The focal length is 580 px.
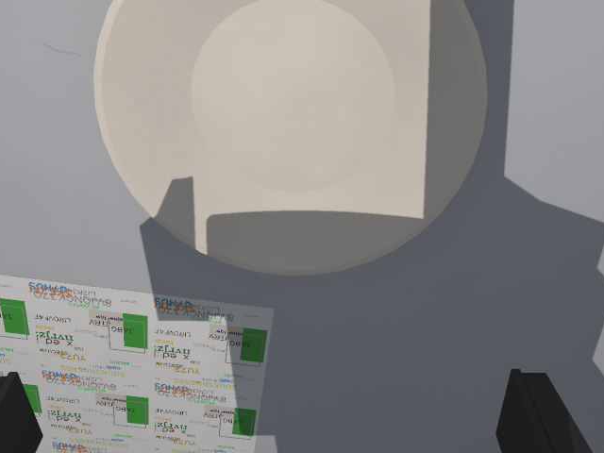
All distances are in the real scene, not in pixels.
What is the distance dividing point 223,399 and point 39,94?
197mm

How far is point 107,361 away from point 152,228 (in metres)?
0.098

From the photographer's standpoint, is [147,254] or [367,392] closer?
[147,254]

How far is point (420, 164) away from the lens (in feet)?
0.807

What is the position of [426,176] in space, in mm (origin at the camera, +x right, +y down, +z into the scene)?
(53, -21, 246)

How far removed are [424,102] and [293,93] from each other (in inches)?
2.10

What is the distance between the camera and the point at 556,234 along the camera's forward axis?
0.911 ft

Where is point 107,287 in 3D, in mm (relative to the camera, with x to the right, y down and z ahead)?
(-101, 32, 305)

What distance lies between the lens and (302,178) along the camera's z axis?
0.861 ft

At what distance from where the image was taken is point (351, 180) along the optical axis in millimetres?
261

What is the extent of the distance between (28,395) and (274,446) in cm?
15.1

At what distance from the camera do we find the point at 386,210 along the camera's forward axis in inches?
10.11

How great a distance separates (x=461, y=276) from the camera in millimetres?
293

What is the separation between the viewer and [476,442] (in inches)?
14.21

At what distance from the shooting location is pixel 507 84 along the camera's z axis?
0.786 ft
